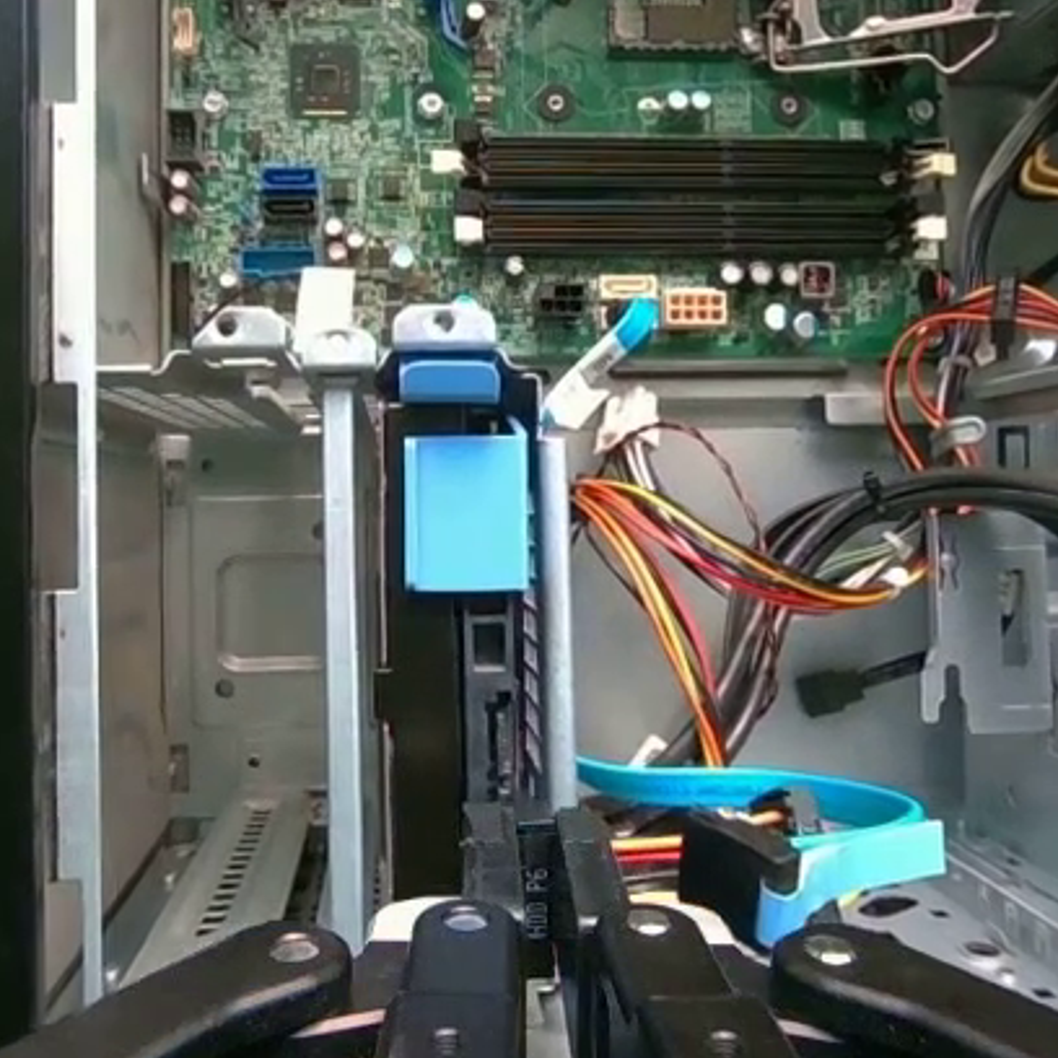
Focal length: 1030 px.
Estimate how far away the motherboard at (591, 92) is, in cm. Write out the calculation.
Actual span: about 24.5 cm
Edge pixels: (169, 92), (937, 92)
Span in pixels = 937 - 169 = 768 px
Distance from the camera = focal length * actual span / span in pixels = 1030 * 24.5 / 768 = 32.9 cm
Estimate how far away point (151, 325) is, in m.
0.303
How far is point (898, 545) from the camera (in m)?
0.303
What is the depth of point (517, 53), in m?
0.323
